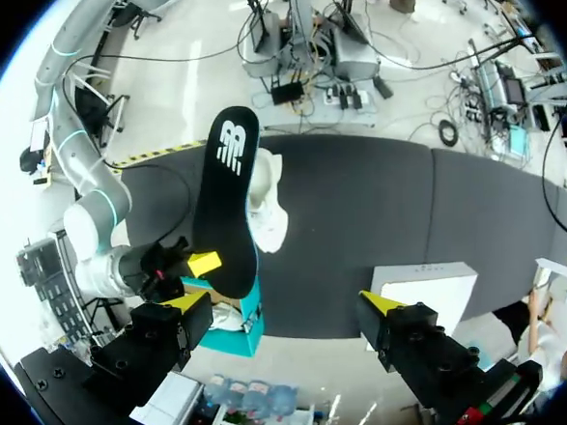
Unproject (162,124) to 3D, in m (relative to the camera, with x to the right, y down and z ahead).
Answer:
(-1.041, -0.771, 1.419)

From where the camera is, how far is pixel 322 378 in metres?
1.68

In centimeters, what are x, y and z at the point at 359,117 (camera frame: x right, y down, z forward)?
(45.9, -58.2, 108.2)

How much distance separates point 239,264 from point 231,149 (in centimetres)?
15.0

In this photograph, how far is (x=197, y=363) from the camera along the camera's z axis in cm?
195.8

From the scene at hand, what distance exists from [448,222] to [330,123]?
2.912 ft

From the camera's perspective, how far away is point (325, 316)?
0.64 meters

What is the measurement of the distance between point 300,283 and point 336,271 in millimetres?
121

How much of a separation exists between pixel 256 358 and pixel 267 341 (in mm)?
344

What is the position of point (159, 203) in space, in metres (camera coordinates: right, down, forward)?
(-0.467, -0.038, 0.669)

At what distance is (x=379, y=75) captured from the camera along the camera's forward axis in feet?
3.48

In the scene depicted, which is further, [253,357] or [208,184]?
[253,357]

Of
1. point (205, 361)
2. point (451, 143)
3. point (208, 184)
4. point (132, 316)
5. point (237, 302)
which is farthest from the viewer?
point (205, 361)

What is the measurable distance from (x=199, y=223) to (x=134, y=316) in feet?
0.66

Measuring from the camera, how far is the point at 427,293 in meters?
0.46

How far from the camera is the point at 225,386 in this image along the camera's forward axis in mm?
1733

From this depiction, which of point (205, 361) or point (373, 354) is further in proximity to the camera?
point (205, 361)

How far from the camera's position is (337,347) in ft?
5.19

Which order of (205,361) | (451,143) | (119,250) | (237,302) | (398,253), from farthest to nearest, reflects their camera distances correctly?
(205,361) > (451,143) > (237,302) > (398,253) > (119,250)

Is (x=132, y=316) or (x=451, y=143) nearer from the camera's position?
(x=132, y=316)

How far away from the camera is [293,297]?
25.26 inches

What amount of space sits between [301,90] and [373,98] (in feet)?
1.47

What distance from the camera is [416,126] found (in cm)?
110.6
